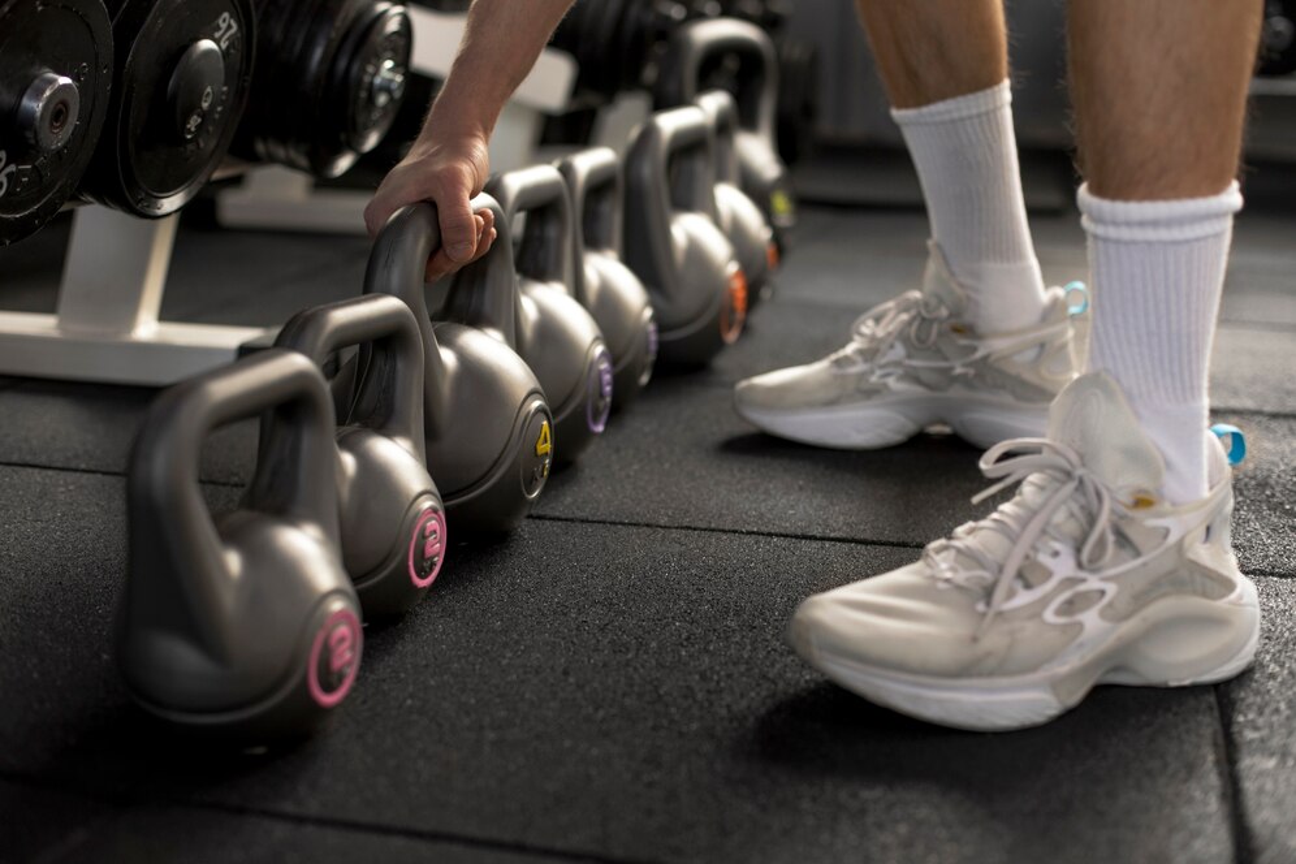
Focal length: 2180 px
Q1. Estimate the distance between the camera and the sock ribbed cuff at (1158, 216). I need it in meters. Leave out the unit.
A1. 1.33

Q2. Estimate the distance between the camera and the white sneaker at (1052, 584). I need it in meters. Leave out the unit.
A2. 1.35

Q3. Estimate the distance between the camera and the white crew sock at (1161, 315). I need it in meters. Leave out the unit.
A3. 1.34

Q4. Estimate the distance between the camera and the sneaker sole at (1059, 690). I need it in meters. Leave out the unit.
A4. 1.33

Q5. Estimate the distance between the camera and the kettlebell at (238, 567). I need it in meters. Leave out the unit.
A5. 1.24

Q6. Estimate the distance between the camera and the surface at (564, 643). I need it in meters. Leave out the unit.
A6. 1.44

Q7. Tell me the distance between the camera and the surface at (770, 496). I need it in meters. Leave out the unit.
A7. 1.76

